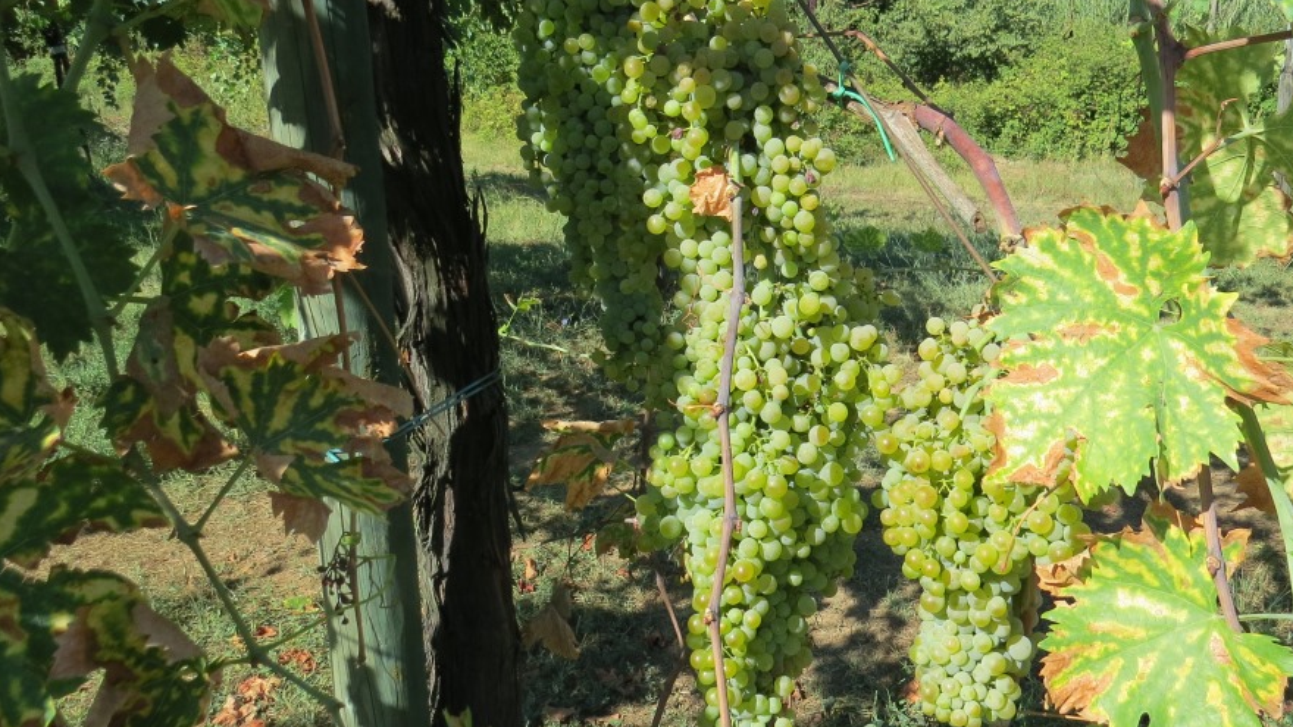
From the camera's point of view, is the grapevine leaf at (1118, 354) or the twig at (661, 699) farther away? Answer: the twig
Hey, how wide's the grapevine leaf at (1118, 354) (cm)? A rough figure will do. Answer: roughly 11 cm
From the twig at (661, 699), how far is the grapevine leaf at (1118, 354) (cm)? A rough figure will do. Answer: roughly 32 cm
